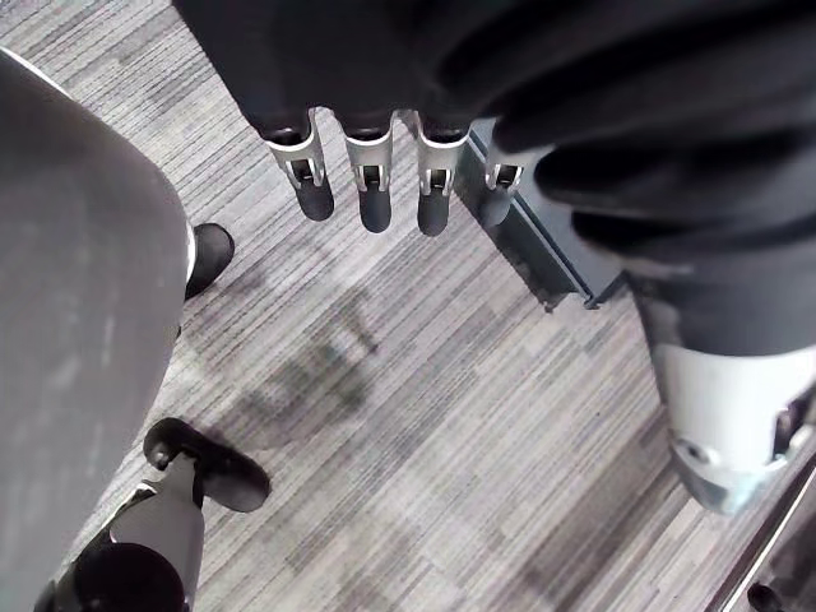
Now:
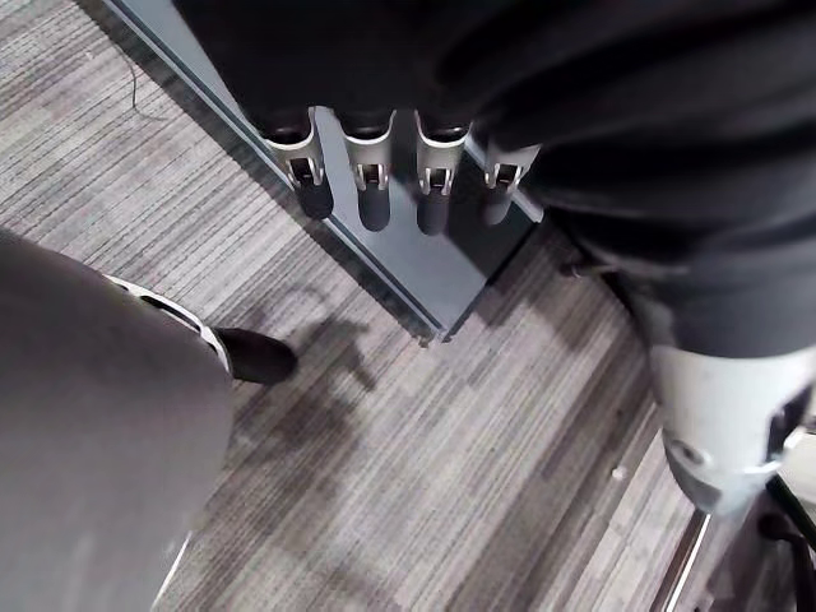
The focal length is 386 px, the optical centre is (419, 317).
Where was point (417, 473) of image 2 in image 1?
[531, 425]
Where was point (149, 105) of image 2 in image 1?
hidden
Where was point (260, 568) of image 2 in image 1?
[398, 484]
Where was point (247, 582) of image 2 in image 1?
[388, 494]
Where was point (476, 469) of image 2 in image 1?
[581, 429]
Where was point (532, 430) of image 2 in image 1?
[636, 400]
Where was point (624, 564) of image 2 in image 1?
[701, 531]
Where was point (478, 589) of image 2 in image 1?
[571, 532]
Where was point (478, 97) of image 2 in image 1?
on the gripper
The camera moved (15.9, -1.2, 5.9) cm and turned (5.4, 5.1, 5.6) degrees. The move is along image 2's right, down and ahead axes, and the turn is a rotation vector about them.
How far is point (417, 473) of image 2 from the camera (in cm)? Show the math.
Same point in image 1: (531, 425)
Lens distortion: small
With the camera's turn undone = (531, 425) rotated by (-5.4, -5.1, -5.6) degrees = (509, 452)
Disparity in x = 509 - 417 = 92 px
Pixels from centre = 509 - 419 = 90 px
Depth = (focal length * move right - pixels from centre * move ahead) / disparity = (386 * 15.9 - 90 * 5.9) / 92 = (6137.4 - 531) / 92 = 5606.4 / 92 = 60.9 cm
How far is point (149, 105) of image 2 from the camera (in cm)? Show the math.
Same point in image 1: hidden, so can't triangulate
Estimated depth ~ 51.1 cm
